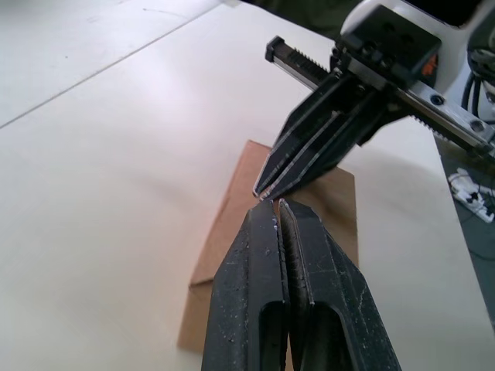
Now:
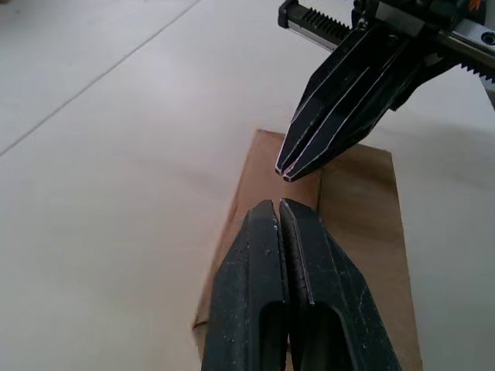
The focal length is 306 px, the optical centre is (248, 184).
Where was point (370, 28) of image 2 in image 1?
[343, 77]
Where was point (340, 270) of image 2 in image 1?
on the gripper
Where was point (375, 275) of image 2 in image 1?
hidden
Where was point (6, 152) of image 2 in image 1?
out of view
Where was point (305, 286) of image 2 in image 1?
on the gripper
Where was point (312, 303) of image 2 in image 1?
on the gripper
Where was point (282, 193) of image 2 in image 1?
hidden
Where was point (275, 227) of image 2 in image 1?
on the gripper
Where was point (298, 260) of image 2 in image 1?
on the gripper
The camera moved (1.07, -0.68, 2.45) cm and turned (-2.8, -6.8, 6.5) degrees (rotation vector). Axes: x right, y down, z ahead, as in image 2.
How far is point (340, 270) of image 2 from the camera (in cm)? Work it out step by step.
In image 1: it moves with the camera, so can't triangulate
Depth by eye ≈ 6.4 cm
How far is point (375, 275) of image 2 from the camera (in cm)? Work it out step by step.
In image 1: hidden, so can't triangulate
Depth by eye ≈ 10.8 cm
